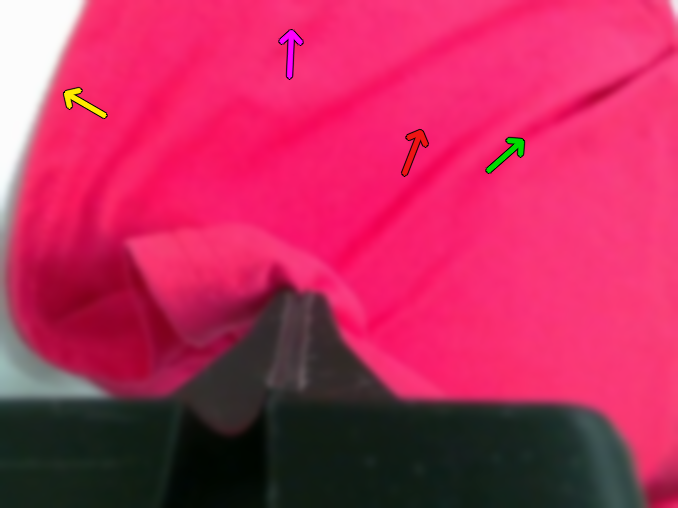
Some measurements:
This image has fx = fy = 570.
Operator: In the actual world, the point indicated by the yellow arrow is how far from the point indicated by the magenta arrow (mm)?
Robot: approx 88 mm
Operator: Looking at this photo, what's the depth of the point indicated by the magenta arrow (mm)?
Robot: Close to 218 mm.
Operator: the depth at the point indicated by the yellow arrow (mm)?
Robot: It's about 174 mm away.
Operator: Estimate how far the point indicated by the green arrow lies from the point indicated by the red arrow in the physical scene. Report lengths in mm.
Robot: About 74 mm apart.
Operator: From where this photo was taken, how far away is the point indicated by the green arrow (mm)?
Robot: Around 309 mm.
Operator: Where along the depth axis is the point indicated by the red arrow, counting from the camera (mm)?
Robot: The camera is 266 mm from the point indicated by the red arrow.
